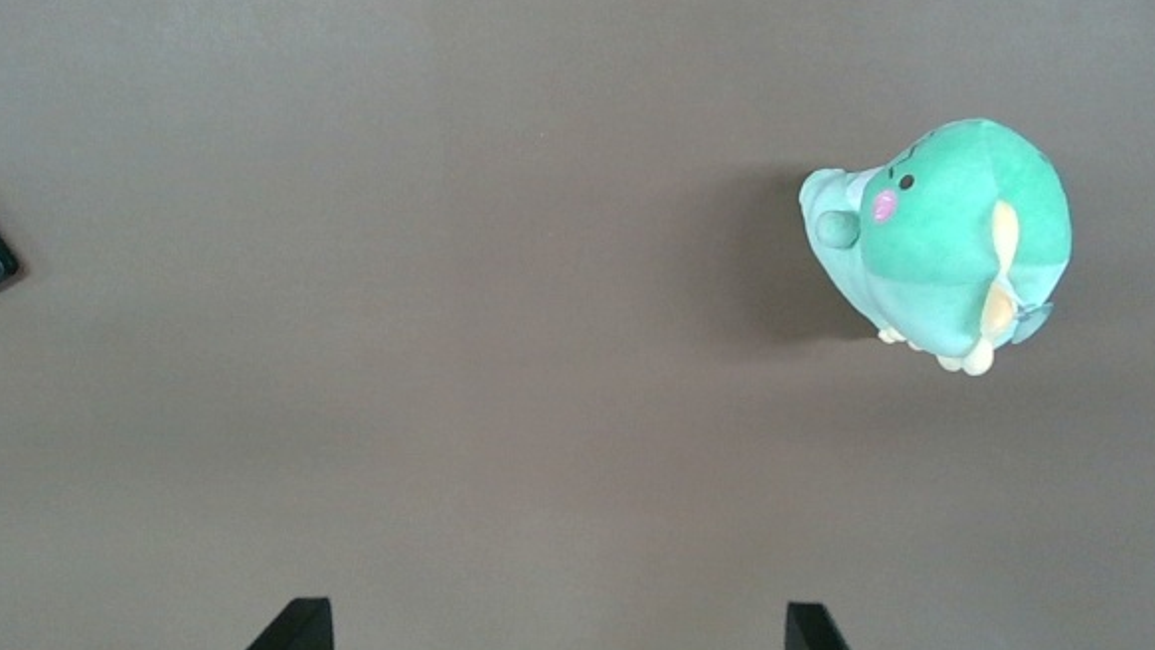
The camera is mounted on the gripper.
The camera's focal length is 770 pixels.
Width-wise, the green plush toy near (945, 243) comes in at 13.8 centimetres.
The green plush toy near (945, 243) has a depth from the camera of 38.2 centimetres.
